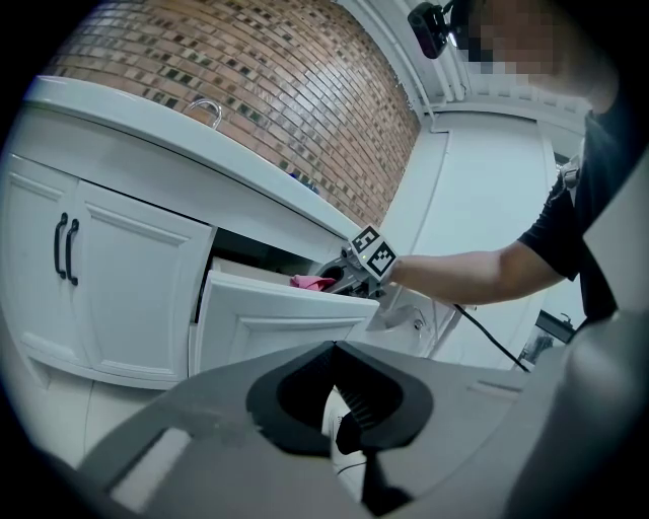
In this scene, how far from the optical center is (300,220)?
0.349 m

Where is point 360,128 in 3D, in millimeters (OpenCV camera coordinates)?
(227, -918, 841)

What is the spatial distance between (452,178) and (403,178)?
18.20 inches

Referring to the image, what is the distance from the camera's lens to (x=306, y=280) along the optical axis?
10.57 inches

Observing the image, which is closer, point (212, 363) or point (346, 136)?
point (212, 363)

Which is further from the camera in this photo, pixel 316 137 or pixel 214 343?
pixel 316 137

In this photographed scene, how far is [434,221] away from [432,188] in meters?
0.336

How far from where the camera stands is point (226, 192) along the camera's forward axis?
0.781ft

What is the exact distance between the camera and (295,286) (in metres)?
0.272

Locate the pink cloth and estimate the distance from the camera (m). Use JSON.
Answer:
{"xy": [309, 282], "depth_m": 0.266}

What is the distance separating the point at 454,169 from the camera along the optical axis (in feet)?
3.259

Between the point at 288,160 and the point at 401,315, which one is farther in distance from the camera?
the point at 401,315

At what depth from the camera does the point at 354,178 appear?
977 millimetres

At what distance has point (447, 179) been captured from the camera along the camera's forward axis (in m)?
1.024

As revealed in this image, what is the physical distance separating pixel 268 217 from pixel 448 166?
1.609 metres

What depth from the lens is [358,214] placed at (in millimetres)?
1127

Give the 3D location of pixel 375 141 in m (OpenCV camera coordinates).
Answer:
(0.367, -0.917, 0.959)

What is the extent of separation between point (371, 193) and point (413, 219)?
41.8 cm
